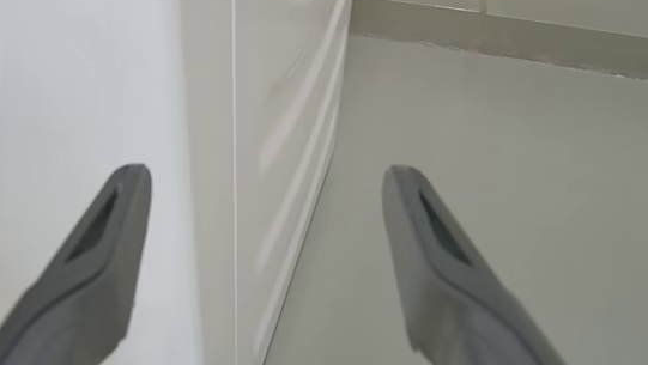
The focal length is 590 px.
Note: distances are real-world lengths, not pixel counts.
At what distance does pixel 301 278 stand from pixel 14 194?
1.336 feet

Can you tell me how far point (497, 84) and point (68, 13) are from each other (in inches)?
34.68

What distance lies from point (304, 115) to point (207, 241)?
213 millimetres

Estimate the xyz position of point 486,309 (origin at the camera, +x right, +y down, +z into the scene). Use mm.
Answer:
(20, 16, 78)

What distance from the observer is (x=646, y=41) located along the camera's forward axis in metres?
0.989

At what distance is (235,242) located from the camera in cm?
32.6

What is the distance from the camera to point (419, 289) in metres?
0.088

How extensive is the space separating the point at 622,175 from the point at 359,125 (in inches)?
13.87

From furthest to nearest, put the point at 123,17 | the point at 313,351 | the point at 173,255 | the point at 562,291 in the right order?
the point at 562,291 → the point at 313,351 → the point at 173,255 → the point at 123,17

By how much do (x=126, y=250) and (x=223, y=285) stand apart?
238 millimetres

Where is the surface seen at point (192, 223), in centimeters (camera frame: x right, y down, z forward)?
(-5.7, 1.8, 24.9)

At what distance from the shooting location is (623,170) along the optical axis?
2.764 feet

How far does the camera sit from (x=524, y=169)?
2.701 feet

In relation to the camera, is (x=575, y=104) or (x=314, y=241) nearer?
(x=314, y=241)

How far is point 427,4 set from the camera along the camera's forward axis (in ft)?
3.361

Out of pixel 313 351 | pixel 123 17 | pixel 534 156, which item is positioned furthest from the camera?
pixel 534 156

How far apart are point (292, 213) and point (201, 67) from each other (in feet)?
1.068

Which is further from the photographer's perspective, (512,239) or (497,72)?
(497,72)

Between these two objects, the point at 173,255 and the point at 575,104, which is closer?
the point at 173,255

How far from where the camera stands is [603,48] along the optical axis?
39.70 inches

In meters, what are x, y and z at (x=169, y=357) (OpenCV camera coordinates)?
(-0.086, 0.097, 0.324)

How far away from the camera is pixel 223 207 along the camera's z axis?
28.7 centimetres

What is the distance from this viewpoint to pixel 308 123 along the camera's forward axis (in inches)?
19.79
